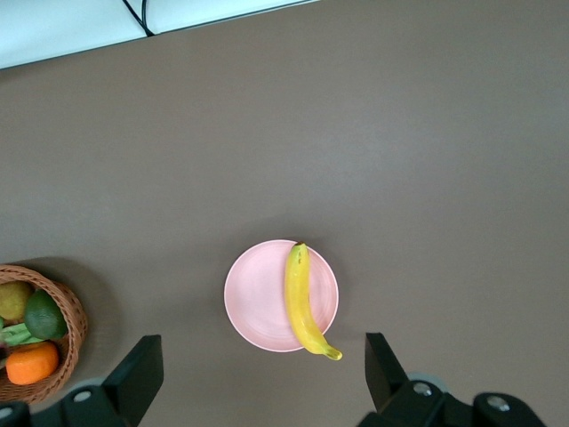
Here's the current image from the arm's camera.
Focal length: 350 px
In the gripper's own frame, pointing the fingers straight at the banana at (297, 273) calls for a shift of 3.2 cm right and 8.3 cm down.
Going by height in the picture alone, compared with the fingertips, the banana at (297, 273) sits higher.
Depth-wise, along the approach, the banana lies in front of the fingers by 39.7 cm.
